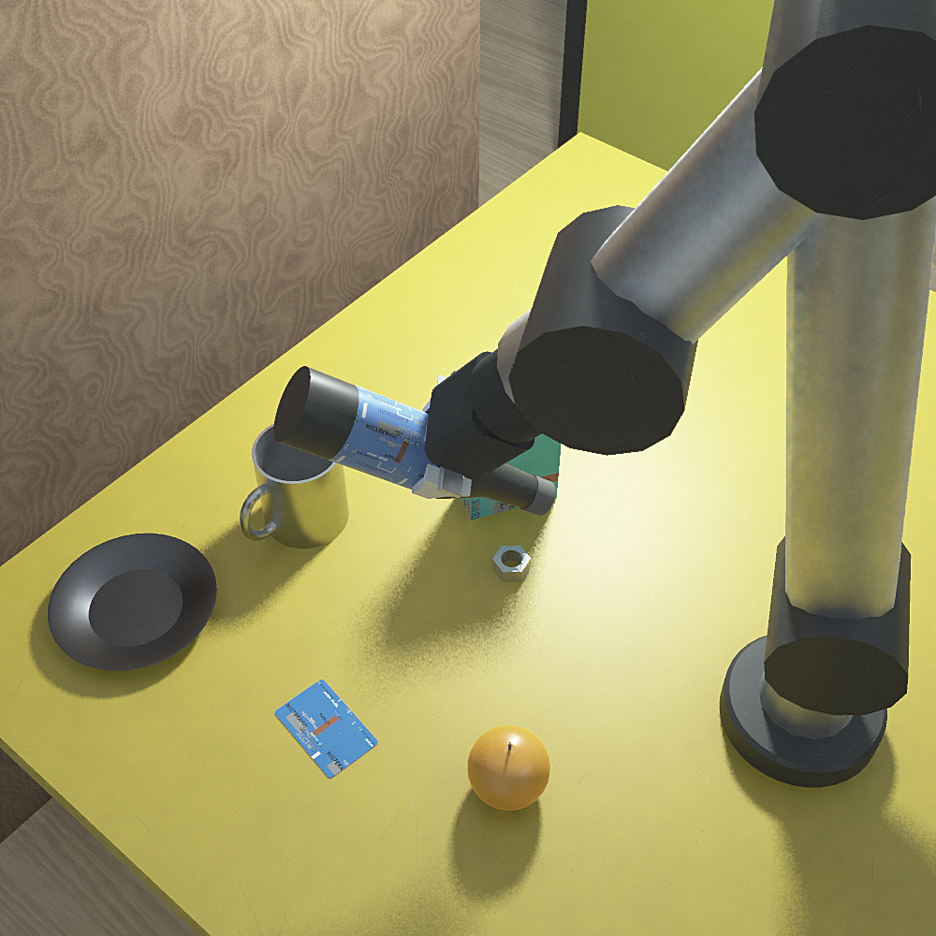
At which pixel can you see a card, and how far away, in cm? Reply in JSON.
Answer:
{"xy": [326, 728], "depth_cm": 108.2}

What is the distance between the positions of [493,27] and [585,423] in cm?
277.5

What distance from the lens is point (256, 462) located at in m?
1.177

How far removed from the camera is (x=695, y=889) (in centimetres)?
98.7

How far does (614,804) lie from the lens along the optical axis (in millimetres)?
1036

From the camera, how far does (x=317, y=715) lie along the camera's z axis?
1091 millimetres

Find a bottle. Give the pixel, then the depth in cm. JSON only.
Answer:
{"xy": [383, 439], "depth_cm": 90.1}

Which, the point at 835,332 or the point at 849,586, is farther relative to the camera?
the point at 849,586

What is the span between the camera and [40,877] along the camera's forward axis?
1736 mm

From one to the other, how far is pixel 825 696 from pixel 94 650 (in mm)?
648

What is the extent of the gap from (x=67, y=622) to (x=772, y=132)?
0.815 metres

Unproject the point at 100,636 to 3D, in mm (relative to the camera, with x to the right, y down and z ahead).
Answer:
(-345, 159, 1142)

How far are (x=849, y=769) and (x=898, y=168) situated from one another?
1.957 feet

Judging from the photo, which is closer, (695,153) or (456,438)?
(695,153)

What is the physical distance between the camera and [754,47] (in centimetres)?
228.1

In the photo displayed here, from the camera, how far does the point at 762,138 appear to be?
0.610 metres

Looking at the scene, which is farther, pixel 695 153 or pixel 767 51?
pixel 695 153

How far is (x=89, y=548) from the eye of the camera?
121.5 centimetres

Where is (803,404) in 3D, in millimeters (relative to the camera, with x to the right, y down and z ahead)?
(214, -40, 774)
